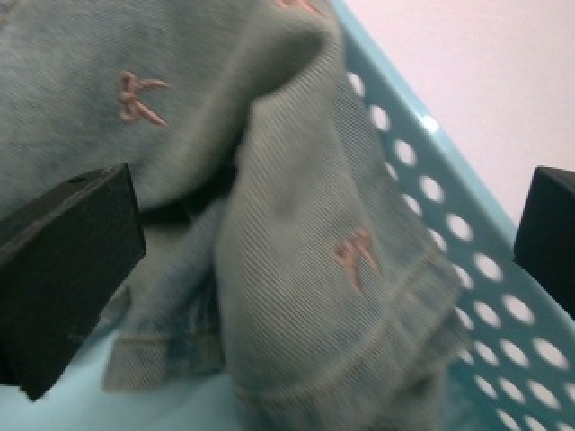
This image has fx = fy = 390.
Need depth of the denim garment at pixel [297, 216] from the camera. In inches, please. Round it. roughly 4 in
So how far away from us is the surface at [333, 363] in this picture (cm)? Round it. roughly 10 cm
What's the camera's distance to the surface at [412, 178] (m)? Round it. roughly 0.13 m
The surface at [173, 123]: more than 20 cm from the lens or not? no
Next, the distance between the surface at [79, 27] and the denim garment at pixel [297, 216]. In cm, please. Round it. roughly 8 cm
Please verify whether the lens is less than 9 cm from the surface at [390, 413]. no
